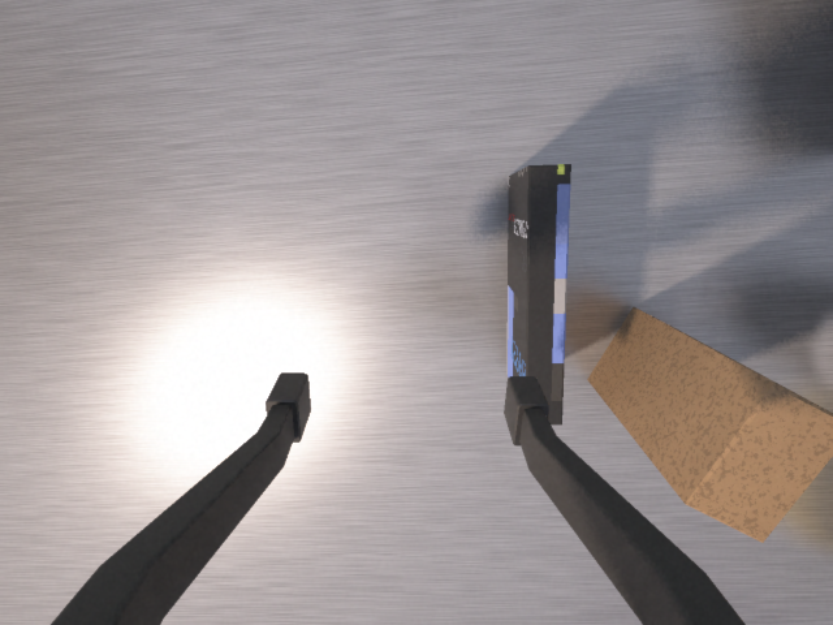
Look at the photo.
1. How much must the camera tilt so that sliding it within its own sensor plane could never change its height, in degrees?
13
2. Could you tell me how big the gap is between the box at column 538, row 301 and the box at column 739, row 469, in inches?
1.0
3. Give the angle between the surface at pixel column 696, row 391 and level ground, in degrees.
90
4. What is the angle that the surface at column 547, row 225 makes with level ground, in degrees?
0
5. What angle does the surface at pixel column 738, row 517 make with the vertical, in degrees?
90
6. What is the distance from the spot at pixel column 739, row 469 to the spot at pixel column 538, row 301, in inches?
3.2
